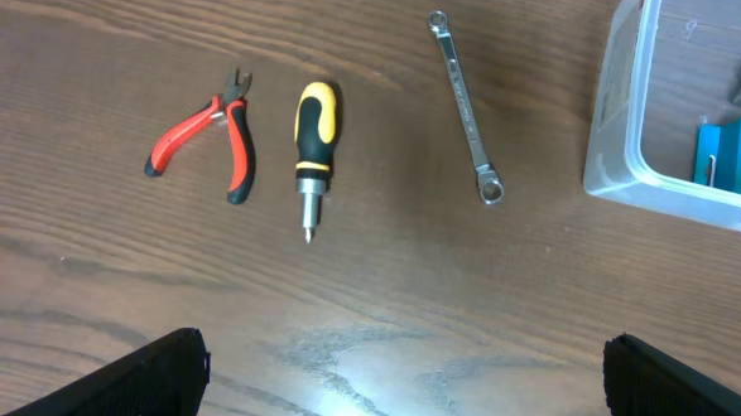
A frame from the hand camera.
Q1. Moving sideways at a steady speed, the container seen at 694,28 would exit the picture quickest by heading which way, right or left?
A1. right

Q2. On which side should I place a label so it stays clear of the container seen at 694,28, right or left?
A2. left

